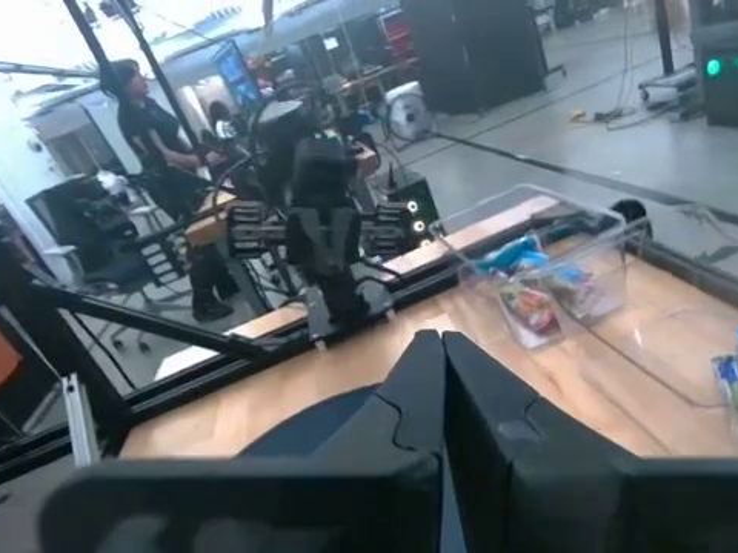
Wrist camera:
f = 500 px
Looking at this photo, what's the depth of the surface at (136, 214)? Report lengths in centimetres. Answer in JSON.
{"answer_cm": 251.0}
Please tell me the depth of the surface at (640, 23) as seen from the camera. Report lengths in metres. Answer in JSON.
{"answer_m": 4.494}
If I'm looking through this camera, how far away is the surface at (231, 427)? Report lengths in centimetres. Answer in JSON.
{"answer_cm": 62.7}
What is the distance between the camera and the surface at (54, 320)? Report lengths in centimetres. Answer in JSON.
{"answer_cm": 66.1}
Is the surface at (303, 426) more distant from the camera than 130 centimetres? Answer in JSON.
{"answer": false}
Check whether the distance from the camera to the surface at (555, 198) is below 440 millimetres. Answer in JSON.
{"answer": false}
